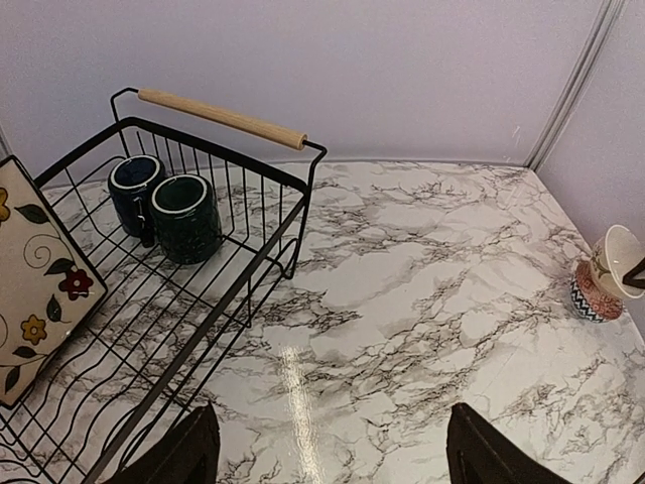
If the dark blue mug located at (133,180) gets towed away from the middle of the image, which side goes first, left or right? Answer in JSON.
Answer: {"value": "left"}
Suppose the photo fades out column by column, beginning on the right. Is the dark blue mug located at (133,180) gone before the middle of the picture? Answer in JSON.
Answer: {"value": "no"}
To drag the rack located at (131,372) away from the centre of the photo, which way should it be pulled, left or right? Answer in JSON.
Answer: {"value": "left"}
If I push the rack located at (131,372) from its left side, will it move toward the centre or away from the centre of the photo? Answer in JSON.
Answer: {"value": "toward the centre"}
